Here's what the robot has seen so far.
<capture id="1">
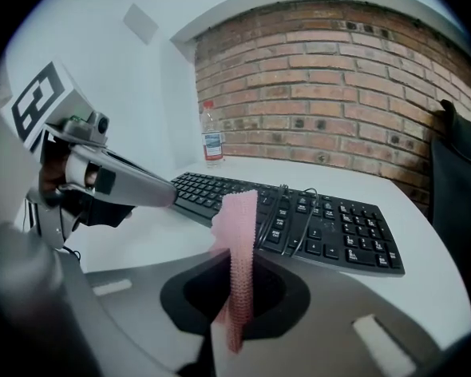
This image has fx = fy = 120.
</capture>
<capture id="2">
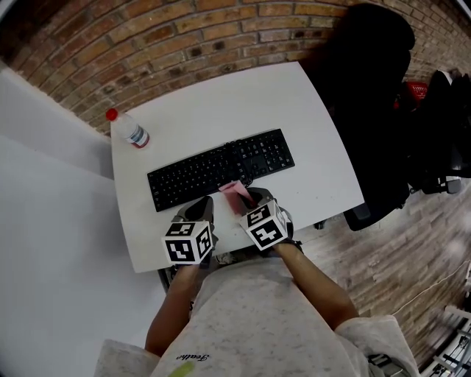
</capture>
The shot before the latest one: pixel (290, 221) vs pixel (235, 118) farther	Pixel (235, 118)
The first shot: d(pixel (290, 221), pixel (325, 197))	8.3 cm
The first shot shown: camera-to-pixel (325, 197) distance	16.3 cm
